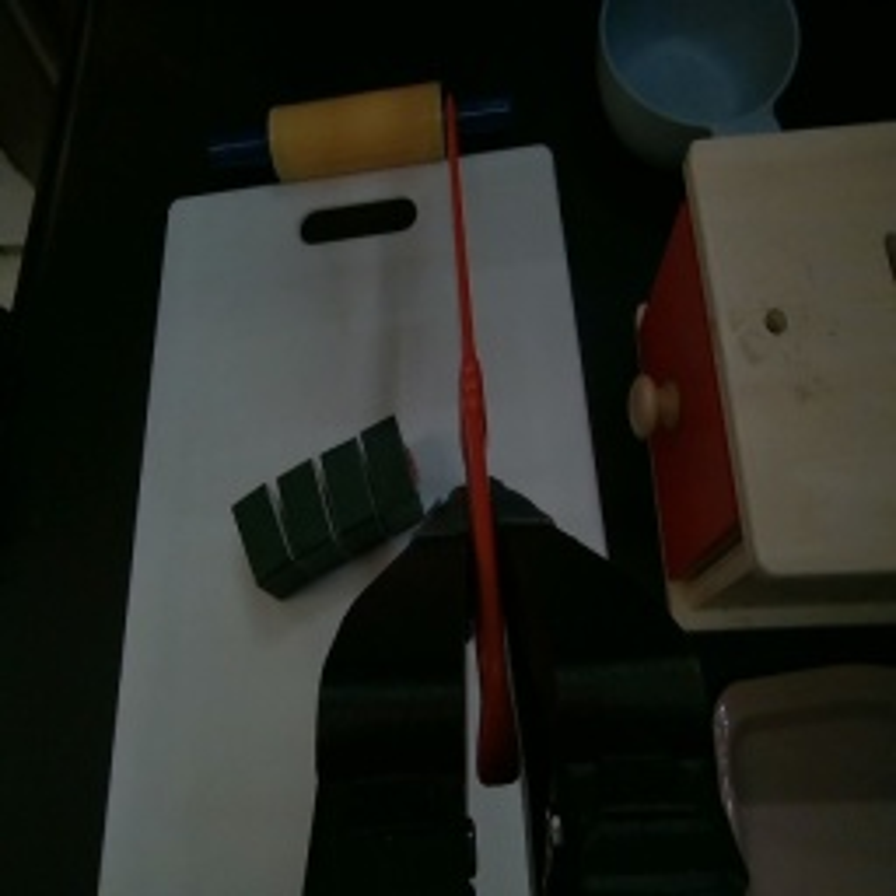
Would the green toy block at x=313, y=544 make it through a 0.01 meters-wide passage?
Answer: no
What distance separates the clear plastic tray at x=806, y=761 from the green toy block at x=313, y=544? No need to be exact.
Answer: about 0.26 meters
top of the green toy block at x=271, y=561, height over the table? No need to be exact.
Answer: about 0.03 meters
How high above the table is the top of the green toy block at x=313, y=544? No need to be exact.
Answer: about 0.03 meters
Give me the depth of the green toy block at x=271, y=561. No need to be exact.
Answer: about 0.28 meters
